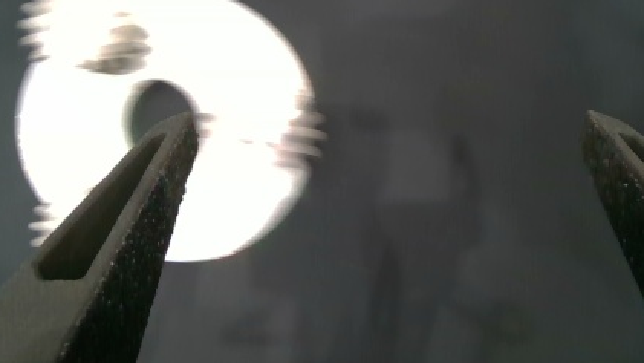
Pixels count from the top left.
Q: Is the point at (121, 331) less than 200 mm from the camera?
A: yes
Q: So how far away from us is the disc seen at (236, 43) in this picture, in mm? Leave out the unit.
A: 242
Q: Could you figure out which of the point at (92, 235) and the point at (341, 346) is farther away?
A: point at (341, 346)
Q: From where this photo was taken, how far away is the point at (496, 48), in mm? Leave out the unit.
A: 246
